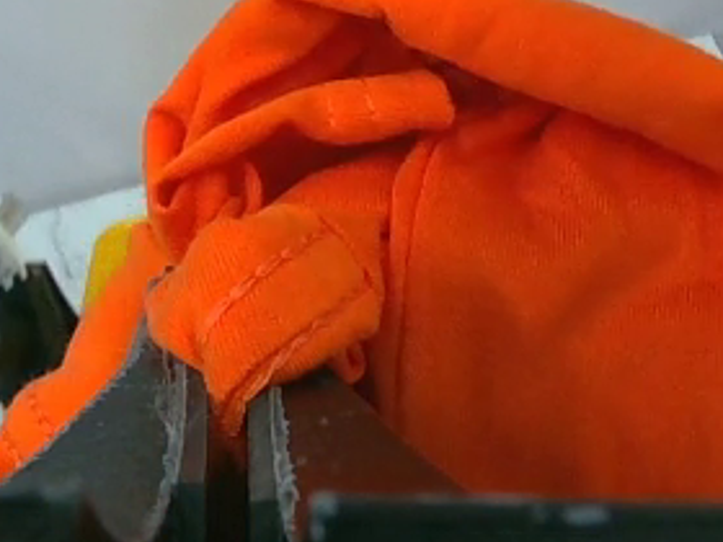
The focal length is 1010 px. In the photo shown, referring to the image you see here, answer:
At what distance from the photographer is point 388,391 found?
0.450ft

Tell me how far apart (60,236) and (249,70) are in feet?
2.738

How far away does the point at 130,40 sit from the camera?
83.7 cm

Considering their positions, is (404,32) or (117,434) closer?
(117,434)

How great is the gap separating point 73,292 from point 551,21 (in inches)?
31.23

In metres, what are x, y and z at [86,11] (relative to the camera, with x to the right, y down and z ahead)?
(-0.230, -0.217, 0.810)

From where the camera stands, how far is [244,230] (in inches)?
4.42

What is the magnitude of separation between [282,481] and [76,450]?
0.063 feet

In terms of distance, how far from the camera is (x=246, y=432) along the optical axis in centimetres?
9.3

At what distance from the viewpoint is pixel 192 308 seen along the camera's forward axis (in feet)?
0.358

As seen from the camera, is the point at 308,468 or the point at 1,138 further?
the point at 1,138

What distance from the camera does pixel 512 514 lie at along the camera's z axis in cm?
3.5

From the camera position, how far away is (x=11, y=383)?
0.679 meters

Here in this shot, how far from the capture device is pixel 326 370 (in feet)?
0.354

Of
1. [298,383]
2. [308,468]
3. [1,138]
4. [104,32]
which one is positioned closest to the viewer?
[308,468]

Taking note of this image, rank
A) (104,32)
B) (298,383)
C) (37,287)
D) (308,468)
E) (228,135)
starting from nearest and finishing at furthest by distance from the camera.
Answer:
1. (308,468)
2. (298,383)
3. (228,135)
4. (37,287)
5. (104,32)

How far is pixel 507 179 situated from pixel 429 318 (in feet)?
0.085

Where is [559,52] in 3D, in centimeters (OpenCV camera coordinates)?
(2.8, -3.1, 14.6)

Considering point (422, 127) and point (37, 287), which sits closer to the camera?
point (422, 127)

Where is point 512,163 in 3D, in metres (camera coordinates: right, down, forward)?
(0.022, -0.016, 0.154)

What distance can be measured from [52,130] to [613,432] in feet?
2.743

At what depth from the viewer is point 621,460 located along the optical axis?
147 millimetres

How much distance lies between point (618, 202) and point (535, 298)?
20 millimetres
